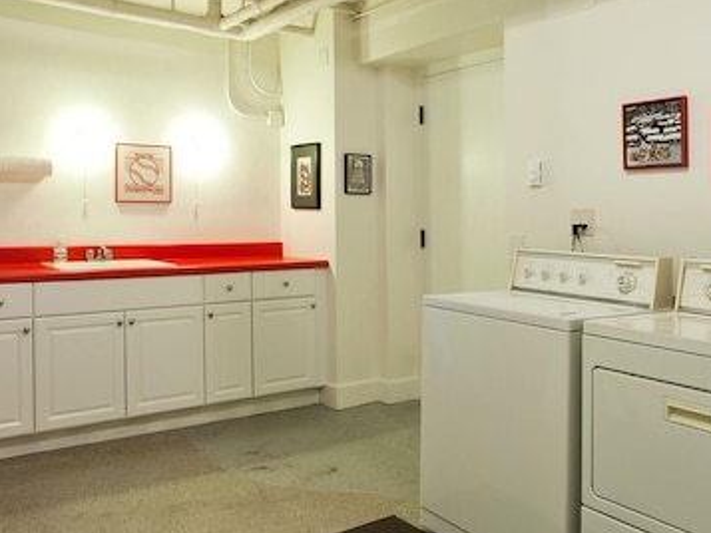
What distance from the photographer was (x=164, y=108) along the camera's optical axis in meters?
4.69

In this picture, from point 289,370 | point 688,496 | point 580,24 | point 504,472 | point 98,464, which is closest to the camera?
point 688,496

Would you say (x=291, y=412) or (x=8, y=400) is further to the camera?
(x=291, y=412)

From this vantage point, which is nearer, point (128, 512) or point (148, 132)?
point (128, 512)

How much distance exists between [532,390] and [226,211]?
314 cm

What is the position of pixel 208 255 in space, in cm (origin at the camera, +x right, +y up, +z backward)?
(-98, 7, -484)

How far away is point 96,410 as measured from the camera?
3.89 m

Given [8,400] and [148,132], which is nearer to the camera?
[8,400]

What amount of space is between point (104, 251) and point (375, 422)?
6.38 feet

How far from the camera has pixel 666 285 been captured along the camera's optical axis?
249 cm

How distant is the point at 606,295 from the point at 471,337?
0.53 meters

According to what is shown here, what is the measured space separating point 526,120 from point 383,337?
78.4 inches

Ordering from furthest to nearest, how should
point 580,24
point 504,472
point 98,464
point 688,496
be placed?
point 98,464 > point 580,24 > point 504,472 > point 688,496

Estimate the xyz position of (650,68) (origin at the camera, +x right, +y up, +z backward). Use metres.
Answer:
(1.13, 0.76, -2.75)

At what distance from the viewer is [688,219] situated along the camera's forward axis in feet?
8.61

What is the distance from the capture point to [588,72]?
9.83ft

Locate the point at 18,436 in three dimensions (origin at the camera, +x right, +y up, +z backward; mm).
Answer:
(-1728, -878, -3740)

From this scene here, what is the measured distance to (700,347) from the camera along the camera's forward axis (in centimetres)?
179

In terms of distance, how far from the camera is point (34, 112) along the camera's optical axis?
4.28m

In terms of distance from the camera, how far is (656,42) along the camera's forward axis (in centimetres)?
273

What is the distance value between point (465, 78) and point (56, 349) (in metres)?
2.81

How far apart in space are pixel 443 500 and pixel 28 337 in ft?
7.47

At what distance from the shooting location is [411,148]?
4768 millimetres
